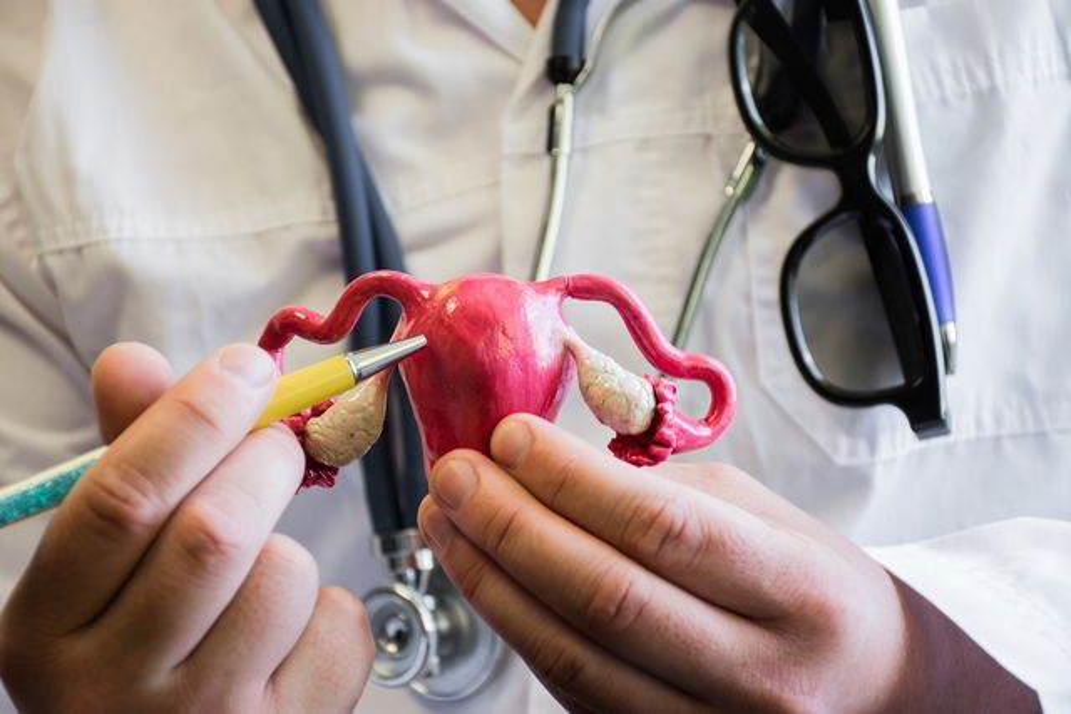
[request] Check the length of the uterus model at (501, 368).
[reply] 11.2 centimetres
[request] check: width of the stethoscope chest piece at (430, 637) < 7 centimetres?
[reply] yes
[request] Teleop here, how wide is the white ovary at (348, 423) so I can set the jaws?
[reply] 1.3 centimetres
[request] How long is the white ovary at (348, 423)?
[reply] 2.7 centimetres
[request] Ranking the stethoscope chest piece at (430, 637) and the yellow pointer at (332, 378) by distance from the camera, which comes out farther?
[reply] the stethoscope chest piece
